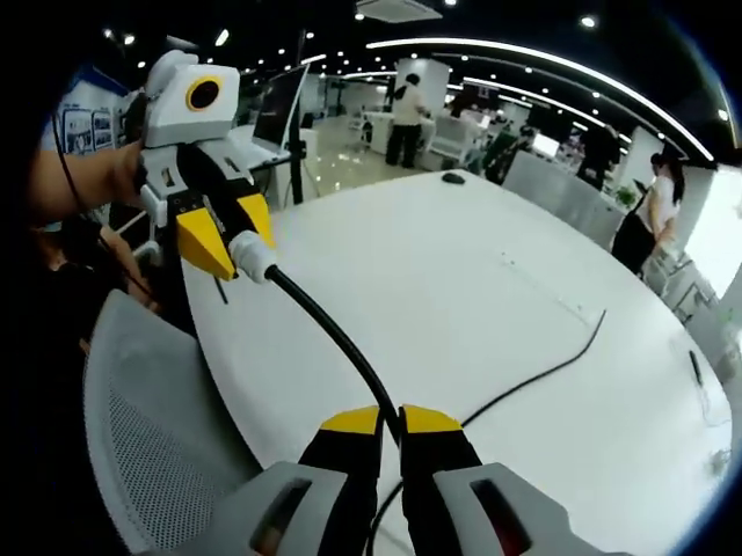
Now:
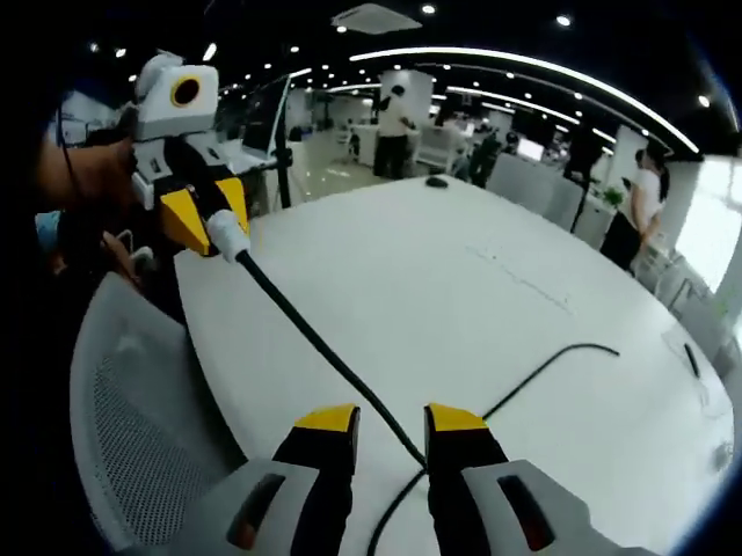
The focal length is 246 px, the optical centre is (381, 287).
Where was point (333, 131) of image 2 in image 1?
[345, 117]
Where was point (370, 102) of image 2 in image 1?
[384, 89]
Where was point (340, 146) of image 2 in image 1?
[352, 132]
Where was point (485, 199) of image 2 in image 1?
[501, 199]
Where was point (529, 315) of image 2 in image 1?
[542, 326]
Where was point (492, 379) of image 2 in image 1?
[503, 392]
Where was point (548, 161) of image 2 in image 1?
[562, 156]
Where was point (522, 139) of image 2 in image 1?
[537, 134]
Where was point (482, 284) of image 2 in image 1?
[498, 292]
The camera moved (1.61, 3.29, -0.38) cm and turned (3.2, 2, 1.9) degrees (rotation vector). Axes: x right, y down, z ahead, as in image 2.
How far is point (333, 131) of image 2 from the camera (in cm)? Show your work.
In image 1: (345, 117)
Lens distortion: too large to triangulate
Depth ≈ 471.4 cm
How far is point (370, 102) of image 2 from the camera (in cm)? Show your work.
In image 1: (384, 89)
Lens distortion: too large to triangulate
Depth ≈ 471.2 cm
